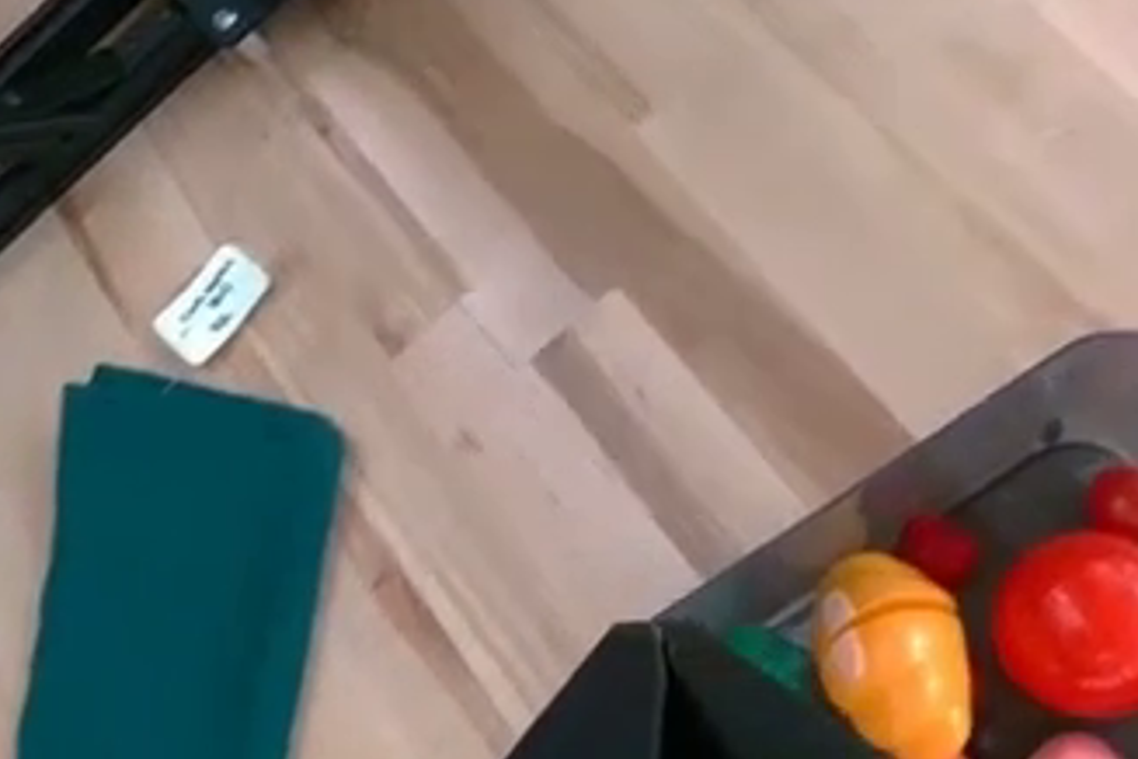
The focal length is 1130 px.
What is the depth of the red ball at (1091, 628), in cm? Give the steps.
Actual size ≈ 5.4 cm
Edge pixels: (1091, 530), (1091, 718)
Apparent size = 718 - 530 = 188 px
Distance from the camera = focal length × actual size / apparent size = 1130 × 5.4 / 188 = 32.5 cm
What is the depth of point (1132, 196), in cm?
38.5
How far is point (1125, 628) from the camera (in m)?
0.32
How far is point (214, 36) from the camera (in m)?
0.49
